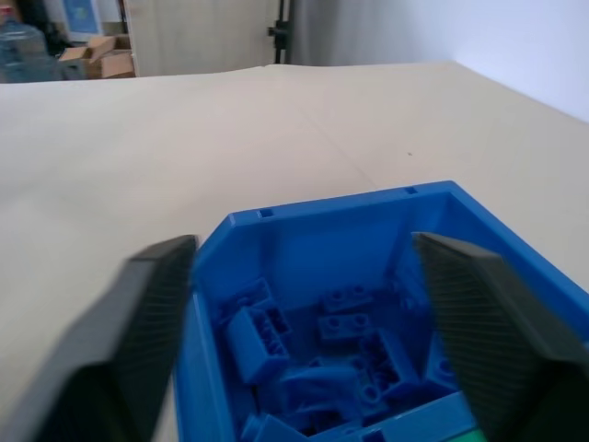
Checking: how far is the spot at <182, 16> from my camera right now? Roughly 90.7 centimeters from the viewpoint.
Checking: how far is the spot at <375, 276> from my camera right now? Roughly 23.5 centimeters from the viewpoint.
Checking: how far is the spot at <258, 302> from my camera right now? Roughly 19.2 centimeters from the viewpoint.
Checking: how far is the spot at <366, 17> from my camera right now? Roughly 93.3 centimeters from the viewpoint.
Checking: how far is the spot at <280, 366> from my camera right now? Roughly 17.2 centimeters from the viewpoint.
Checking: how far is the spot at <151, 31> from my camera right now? Roughly 89.1 centimeters from the viewpoint.
